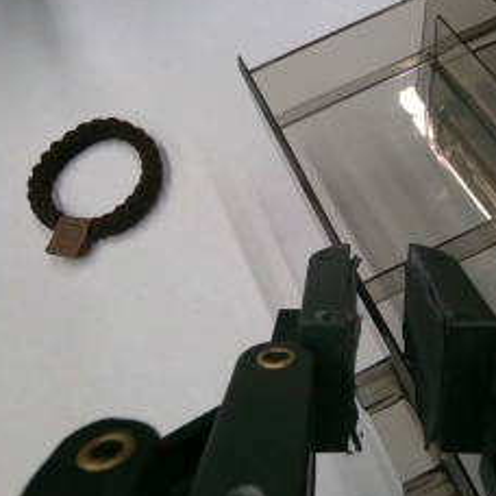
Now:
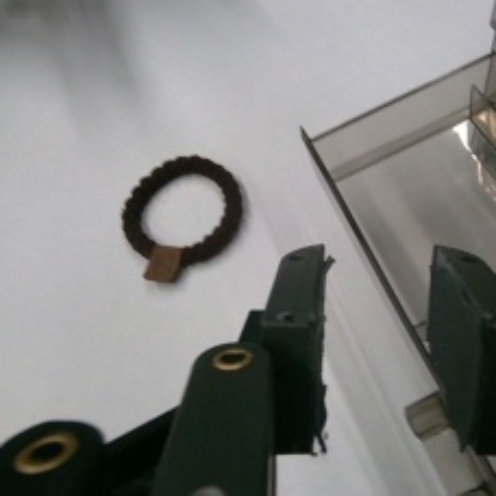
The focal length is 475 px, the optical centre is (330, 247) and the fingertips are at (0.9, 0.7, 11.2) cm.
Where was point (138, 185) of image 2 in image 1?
[48, 150]
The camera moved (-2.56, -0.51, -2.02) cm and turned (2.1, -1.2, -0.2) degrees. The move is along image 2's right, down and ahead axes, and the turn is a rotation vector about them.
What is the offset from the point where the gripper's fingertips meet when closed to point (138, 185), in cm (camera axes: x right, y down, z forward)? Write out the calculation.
Same point in image 1: (48, 150)
Lens distortion: small
Without the rotation = (48, 150) rotated by (-2.1, 1.2, 0.2) degrees = (63, 168)
Parallax in x = 63 - 138 = -75 px
Pixels from centre = 63 - 330 = -267 px
Depth = (focal length * move right - pixels from centre * move ahead) / parallax = (475 * (-2.56) - (-267) * (-2.02)) / (-75) = (-1216 - 539.34) / (-75) = -1755.34 / (-75) = 23.4 cm
Right of the camera = (x - centre x) * depth / focal length = (138 - 330) * 23.4 / 475 = -9.5 cm
Down from the camera = (y - centre y) * depth / focal length = (185 - 247) * 23.4 / 475 = -3.1 cm
From the fingertips = (right, down, depth) - fingertips = (-9.5, -3.1, 23.4) - (0.9, 0.7, 11.2) = (-10.4, -3.8, 12.2) cm
If I closed now, would that point be between the fingertips? no
